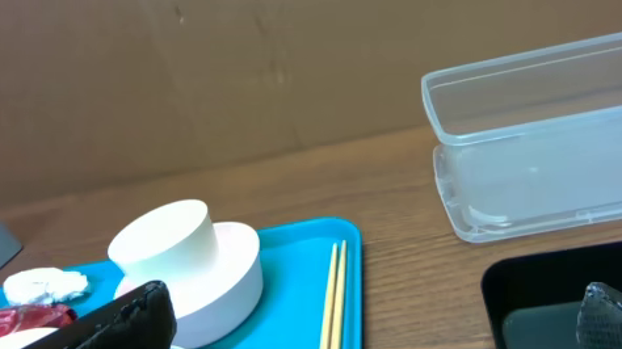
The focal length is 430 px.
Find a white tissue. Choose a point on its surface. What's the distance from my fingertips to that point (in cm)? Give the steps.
Where the fingertips would meet: pixel (373, 305), depth: about 9.5 cm
White tissue: pixel (43, 286), depth: about 41.8 cm
Ahead = object depth - fingertip depth = 41.8 - 9.5 = 32.3 cm
Right of the fingertips: about -32.7 cm
Down from the fingertips: about 10.1 cm
Distance = sqrt(ahead^2 + right^2 + down^2) = sqrt(32.3^2 + (-32.7)^2 + 10.1^2) = 47.1 cm
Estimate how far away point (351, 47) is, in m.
0.587
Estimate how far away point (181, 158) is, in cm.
66.5
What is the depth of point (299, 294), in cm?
36.6
